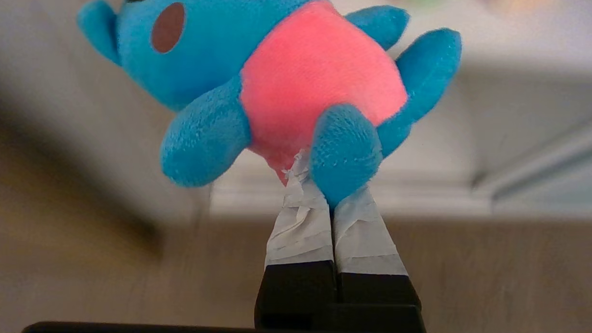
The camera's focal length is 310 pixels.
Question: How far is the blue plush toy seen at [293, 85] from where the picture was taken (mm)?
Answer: The blue plush toy seen at [293, 85] sits about 123 millimetres away.

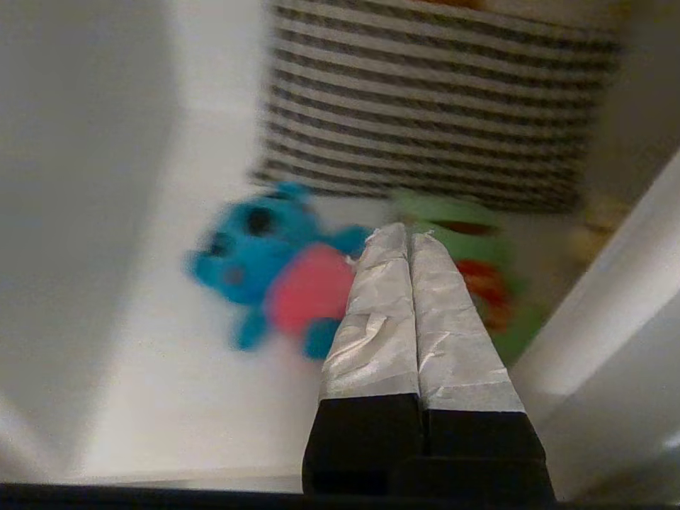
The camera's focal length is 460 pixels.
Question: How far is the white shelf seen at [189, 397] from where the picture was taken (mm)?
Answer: The white shelf seen at [189, 397] sits about 364 millimetres away.

